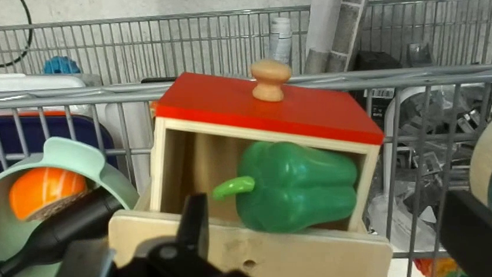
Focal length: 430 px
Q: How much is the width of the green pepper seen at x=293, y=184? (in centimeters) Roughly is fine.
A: 4
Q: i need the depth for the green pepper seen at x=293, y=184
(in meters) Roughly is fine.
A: 0.19
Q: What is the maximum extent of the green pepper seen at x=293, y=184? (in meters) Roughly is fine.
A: 0.07
